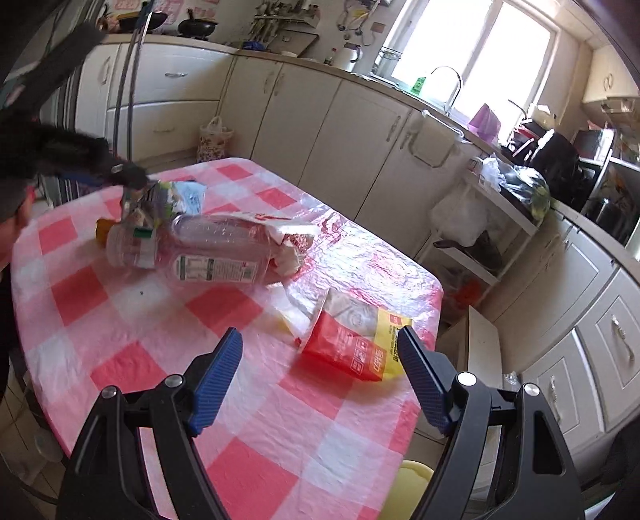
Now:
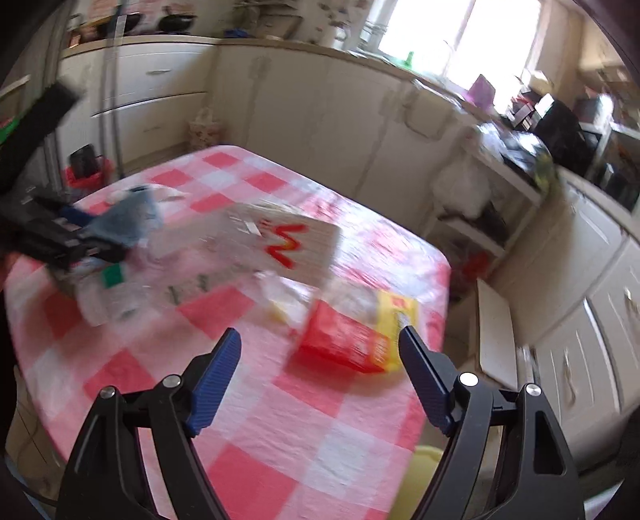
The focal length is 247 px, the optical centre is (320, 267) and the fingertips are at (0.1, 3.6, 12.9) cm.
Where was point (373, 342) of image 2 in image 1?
[371, 353]
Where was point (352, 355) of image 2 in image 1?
[352, 363]
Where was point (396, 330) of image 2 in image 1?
[391, 343]
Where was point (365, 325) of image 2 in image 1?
[363, 337]
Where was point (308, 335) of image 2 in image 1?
[312, 342]
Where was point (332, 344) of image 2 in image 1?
[334, 351]
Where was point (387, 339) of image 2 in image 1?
[383, 351]
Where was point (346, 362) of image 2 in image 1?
[346, 369]
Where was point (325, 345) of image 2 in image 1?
[327, 352]
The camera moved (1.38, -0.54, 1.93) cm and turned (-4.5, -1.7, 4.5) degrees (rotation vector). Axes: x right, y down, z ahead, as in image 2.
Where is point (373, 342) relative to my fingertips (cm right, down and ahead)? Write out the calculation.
In image 1: (371, 353)
Lens distortion: too large to triangulate
Estimated depth ~ 19.8 cm
Right of the camera ~ 4.5 cm
Down from the camera ~ 6.3 cm
From the fingertips = (right, down, depth) - fingertips = (4.5, 6.3, 19.8) - (0.1, 3.6, 12.9) = (4.4, 2.7, 6.9) cm
Between the fingers? no
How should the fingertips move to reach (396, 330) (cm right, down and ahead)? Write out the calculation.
In image 1: (391, 343)
Lens distortion: too large to triangulate
Estimated depth ~ 21.3 cm
Right of the camera ~ 6.9 cm
Down from the camera ~ 5.7 cm
From the fingertips = (right, down, depth) - fingertips = (6.9, 5.7, 21.3) - (0.1, 3.6, 12.9) = (6.8, 2.1, 8.4) cm
Between the fingers? no
